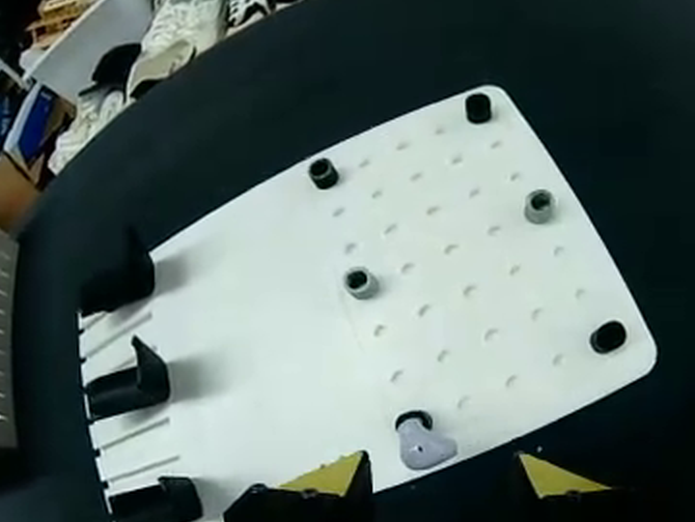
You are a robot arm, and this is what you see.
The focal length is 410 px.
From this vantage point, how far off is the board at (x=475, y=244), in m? It's 0.162 m away.
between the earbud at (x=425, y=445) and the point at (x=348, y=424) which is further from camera Probably the point at (x=348, y=424).
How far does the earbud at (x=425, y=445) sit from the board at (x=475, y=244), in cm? Estimated: 8.6 cm.
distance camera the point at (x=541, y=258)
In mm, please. 151 mm, roughly.
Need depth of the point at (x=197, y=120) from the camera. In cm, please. About 27.4 cm from the camera.
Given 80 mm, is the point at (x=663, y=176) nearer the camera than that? no
